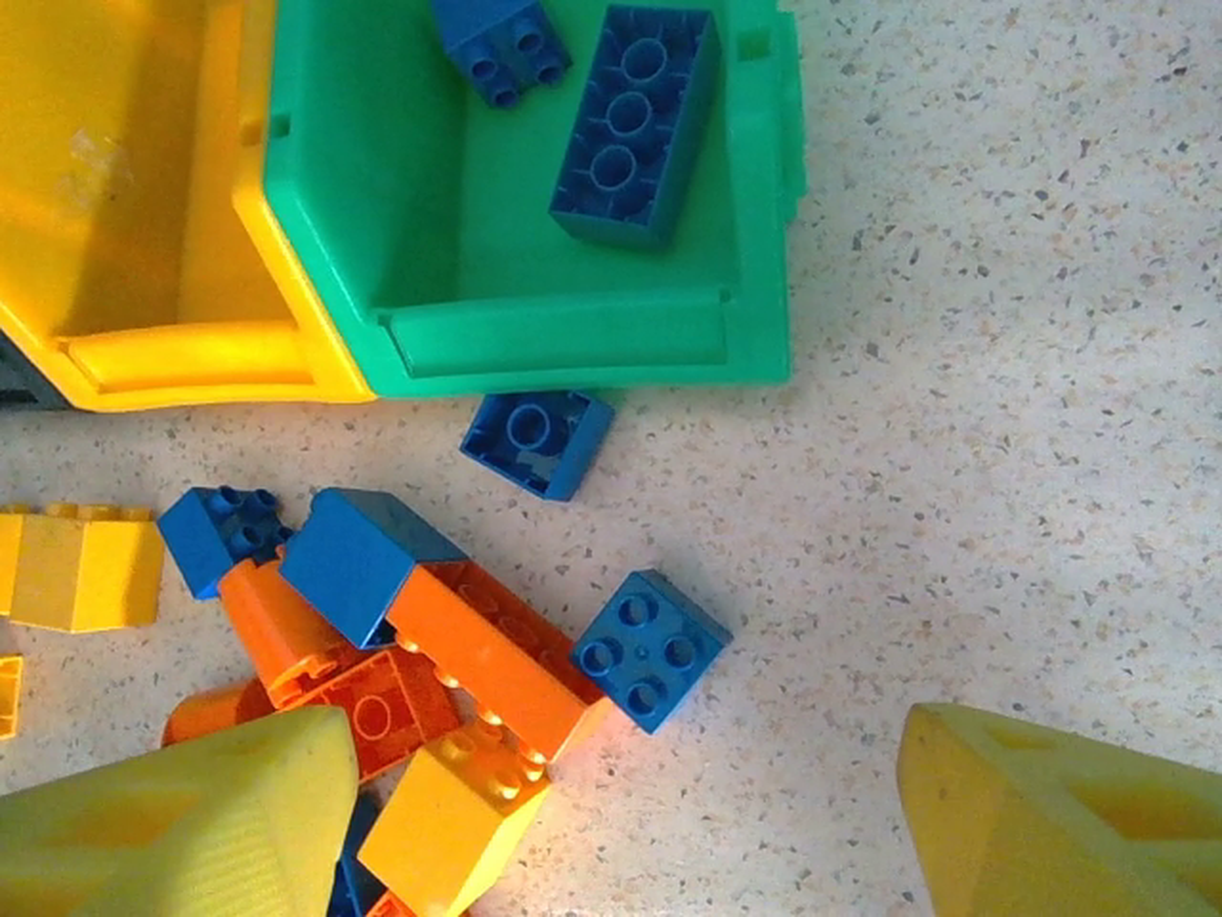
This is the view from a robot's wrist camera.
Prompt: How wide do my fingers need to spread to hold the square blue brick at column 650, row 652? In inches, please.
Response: approximately 1.3 in

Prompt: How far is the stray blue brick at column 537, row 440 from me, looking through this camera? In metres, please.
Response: approximately 0.219 m

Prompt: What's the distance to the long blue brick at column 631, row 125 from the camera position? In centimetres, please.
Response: approximately 21.6 cm

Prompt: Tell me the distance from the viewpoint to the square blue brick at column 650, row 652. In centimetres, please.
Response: approximately 20.0 cm

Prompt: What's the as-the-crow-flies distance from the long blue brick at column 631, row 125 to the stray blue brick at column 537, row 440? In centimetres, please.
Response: approximately 9.5 cm

